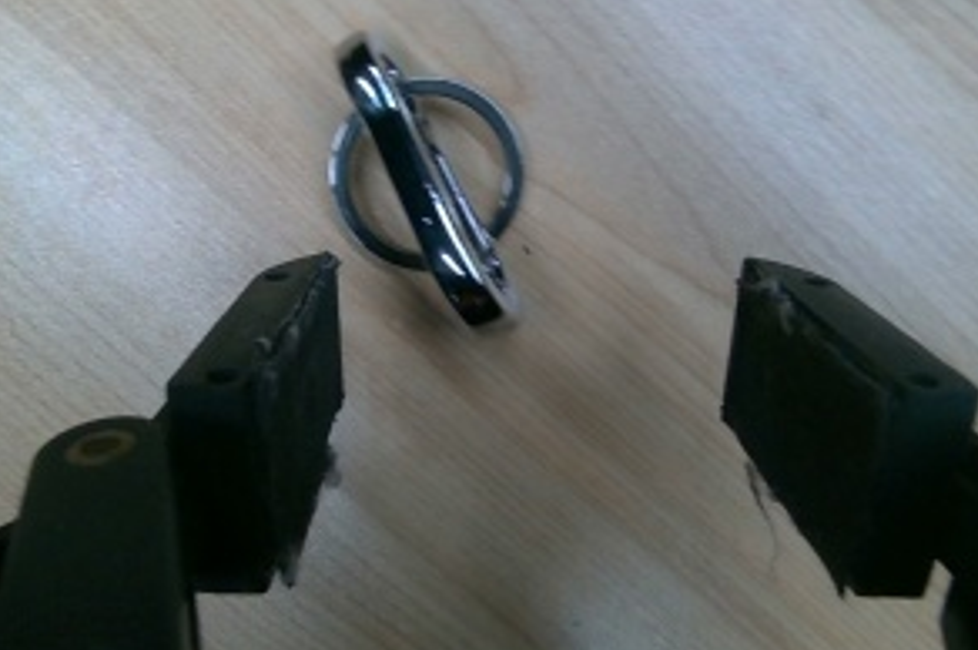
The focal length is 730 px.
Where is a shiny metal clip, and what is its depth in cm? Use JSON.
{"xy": [457, 256], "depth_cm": 9.8}
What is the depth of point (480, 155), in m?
0.117
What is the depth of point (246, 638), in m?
0.123
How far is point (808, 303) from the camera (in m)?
0.082
